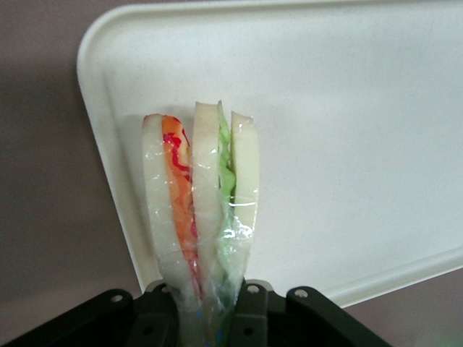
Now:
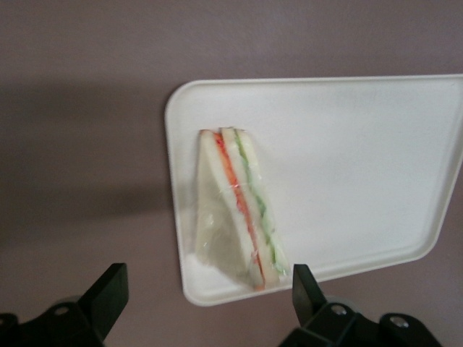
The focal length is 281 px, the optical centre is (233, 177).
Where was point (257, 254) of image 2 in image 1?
moved
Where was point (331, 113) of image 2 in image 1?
[364, 62]
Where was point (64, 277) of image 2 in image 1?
out of view
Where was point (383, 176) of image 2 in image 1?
[437, 155]
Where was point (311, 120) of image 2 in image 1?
[332, 74]
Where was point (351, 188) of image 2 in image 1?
[392, 175]
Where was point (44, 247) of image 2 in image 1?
out of view
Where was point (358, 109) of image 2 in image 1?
[405, 52]
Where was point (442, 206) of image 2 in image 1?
out of view
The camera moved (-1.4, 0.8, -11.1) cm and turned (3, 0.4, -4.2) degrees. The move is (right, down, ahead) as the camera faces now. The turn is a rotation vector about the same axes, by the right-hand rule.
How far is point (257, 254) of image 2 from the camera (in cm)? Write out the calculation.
In image 1: it moved, so can't triangulate
Estimated depth ≈ 24.8 cm
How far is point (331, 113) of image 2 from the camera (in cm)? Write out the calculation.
In image 1: (364, 62)
Lens distortion: small
With the camera's turn undone = (364, 62) rotated by (-3, -0.4, 4.2) degrees = (367, 89)
Shift in x = 367 - 331 = 36 px
Pixels from centre = 367 - 233 = 134 px
Depth = (focal length · move right - pixels from centre · move ahead) / shift = (281 · (-1.4) - 134 · (-11.1)) / 36 = (-393.4 - (-1487.4)) / 36 = 1094 / 36 = 30.4 cm
